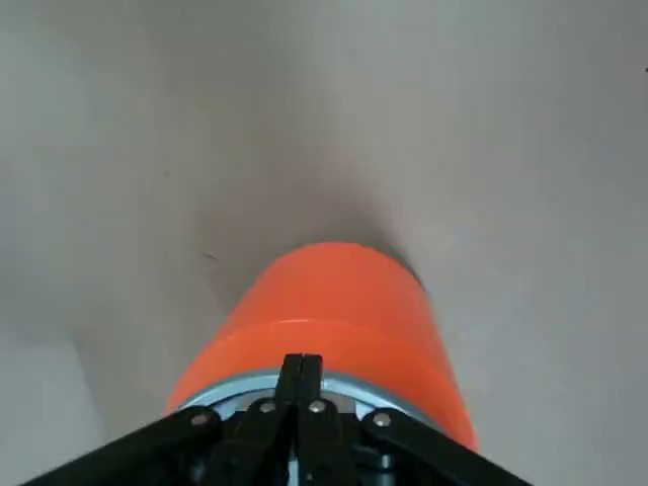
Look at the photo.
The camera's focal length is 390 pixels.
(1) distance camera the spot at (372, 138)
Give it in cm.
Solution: 33.2
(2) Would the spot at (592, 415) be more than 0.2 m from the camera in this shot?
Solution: yes
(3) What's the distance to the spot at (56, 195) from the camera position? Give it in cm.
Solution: 37.2
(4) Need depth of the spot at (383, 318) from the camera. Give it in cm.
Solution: 21.5
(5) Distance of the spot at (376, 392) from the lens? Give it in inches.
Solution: 6.3
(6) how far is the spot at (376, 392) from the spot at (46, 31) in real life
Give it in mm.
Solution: 398
